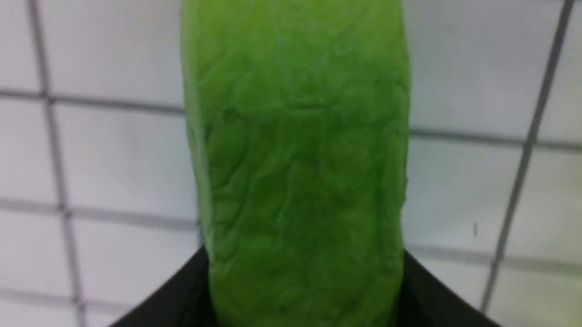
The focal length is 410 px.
Is the gap between the camera and the spot at (87,29) smaller than 26 centimetres? Yep.
Give the depth of the pod at (300,172) relative to the camera. (in centimeters) Round it. 7
camera to the spot at (13,27) distance pls
(in centimeters) Round it. 12
What is the depth value of the spot at (516,30)? (in centimeters) Round it. 11
I'd like the distance from the camera to the spot at (497,32). (in centimeters) Round it. 11
How far is the spot at (516,30) located from the pod at (300,172)? (in centimeters) Round it. 8
Judging from the image, how far is the spot at (450,83) from the spot at (87,29)? (in centimeters) Round it. 11
